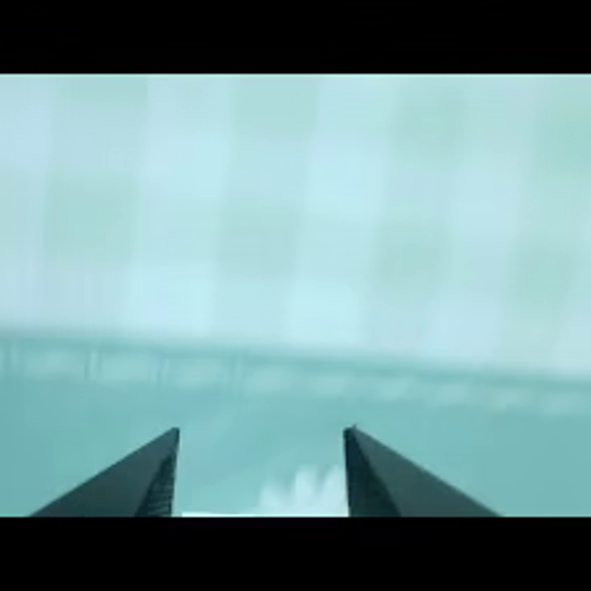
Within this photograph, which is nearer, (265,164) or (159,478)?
(159,478)

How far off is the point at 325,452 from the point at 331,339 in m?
0.066

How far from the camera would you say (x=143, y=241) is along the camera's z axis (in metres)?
0.289

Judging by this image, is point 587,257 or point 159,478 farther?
point 587,257

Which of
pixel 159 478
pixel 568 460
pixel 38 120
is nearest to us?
pixel 159 478

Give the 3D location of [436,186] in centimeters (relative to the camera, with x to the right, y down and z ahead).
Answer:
(9.3, -7.4, 31.3)

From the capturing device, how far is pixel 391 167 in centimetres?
30.7

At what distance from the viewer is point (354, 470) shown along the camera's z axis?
180mm

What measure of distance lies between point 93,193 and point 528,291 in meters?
0.236

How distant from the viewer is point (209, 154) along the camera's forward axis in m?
0.288

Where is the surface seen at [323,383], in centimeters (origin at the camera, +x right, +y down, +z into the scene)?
(3.6, 3.0, 32.4)

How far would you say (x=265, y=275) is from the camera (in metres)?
0.304

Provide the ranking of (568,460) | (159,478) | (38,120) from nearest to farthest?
(159,478) < (38,120) < (568,460)

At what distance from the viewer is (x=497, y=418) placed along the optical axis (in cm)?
35.1

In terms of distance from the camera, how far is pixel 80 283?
286 millimetres

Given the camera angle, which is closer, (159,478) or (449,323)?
(159,478)

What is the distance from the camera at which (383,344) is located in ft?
1.069

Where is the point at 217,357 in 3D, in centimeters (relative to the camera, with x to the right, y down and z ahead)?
(-2.0, 1.5, 30.9)

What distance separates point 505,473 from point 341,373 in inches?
4.99

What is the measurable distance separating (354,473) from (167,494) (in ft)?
0.184

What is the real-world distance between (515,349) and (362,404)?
0.093 m

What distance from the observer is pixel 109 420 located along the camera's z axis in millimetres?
305

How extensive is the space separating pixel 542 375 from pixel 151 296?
8.92 inches
